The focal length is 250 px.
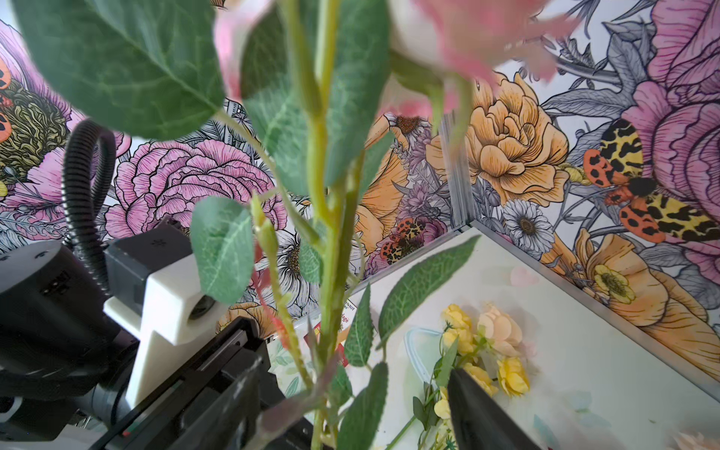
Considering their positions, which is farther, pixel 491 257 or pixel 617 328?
pixel 491 257

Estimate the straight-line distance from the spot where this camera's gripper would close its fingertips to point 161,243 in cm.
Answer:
11.1

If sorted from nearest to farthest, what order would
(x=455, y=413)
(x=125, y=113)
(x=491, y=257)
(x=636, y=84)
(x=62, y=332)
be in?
(x=125, y=113) < (x=455, y=413) < (x=62, y=332) < (x=636, y=84) < (x=491, y=257)

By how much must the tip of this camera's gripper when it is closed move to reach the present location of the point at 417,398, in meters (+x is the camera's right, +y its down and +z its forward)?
(0.104, 0.198, 0.317)

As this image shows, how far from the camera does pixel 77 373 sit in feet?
0.526

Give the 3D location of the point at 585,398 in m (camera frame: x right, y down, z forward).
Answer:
(0.323, 0.210, 0.349)

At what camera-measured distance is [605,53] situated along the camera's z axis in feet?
0.903

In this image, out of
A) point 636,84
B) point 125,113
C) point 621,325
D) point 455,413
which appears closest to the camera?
point 125,113

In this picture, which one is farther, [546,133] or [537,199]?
[537,199]

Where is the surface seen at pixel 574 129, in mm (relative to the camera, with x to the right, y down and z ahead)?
(298, -134, 339)

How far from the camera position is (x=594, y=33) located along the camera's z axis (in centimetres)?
27.6

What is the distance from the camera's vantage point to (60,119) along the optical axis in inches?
15.66

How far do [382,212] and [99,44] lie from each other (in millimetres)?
596

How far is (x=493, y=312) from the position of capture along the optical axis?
0.433 m

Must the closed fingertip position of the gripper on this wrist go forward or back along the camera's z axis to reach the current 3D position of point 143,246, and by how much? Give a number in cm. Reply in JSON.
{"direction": "forward", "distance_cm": 2.6}

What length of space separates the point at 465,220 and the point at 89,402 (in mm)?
733

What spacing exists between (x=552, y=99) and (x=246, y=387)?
46.6 cm

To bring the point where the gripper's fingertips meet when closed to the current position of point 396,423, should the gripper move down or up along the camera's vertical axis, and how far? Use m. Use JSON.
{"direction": "down", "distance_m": 0.238}

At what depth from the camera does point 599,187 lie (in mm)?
344

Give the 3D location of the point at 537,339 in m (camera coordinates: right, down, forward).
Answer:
(0.308, 0.163, 0.422)

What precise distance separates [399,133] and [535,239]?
344mm

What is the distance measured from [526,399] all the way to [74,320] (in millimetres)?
512

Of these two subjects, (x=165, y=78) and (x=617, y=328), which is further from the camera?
(x=617, y=328)

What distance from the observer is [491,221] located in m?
0.609

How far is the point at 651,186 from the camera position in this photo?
0.951 feet

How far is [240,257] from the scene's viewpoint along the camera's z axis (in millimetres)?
89

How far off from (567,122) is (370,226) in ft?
1.357
